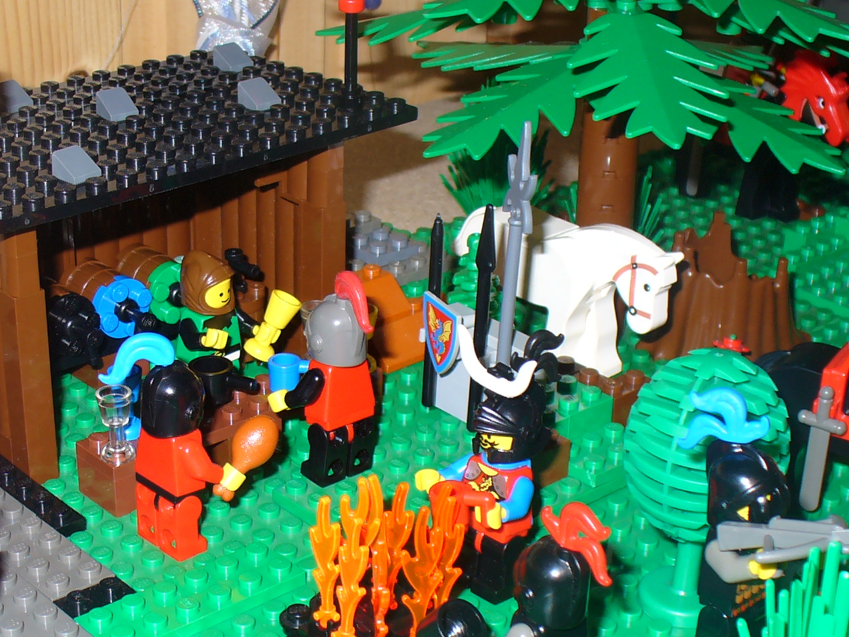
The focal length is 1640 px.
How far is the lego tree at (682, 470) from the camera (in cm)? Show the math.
Endpoints: (757, 365), (644, 611)
Physical span ≈ 5.5 cm
Apparent span = √((757 - 644)² + (611 - 365)²) = 271 px
Distance from the camera = focal length · physical span / apparent span = 1640 · 5.5 / 271 = 33.3 cm
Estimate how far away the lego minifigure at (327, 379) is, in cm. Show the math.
Endpoints: (343, 271), (351, 475)
Physical span ≈ 4.7 cm
Apparent span = √((351 - 343)² + (475 - 271)²) = 204 px
Distance from the camera = focal length · physical span / apparent span = 1640 · 4.7 / 204 = 37.8 cm
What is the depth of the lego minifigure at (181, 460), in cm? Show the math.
Endpoints: (150, 332), (203, 552)
Physical span ≈ 4.9 cm
Apparent span = √((203 - 150)² + (552 - 332)²) = 226 px
Distance from the camera = focal length · physical span / apparent span = 1640 · 4.9 / 226 = 35.6 cm
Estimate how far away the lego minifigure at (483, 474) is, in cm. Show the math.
Endpoints: (538, 332), (479, 596)
Physical span ≈ 5.5 cm
Apparent span = √((538 - 479)² + (596 - 332)²) = 271 px
Distance from the camera = focal length · physical span / apparent span = 1640 · 5.5 / 271 = 33.3 cm
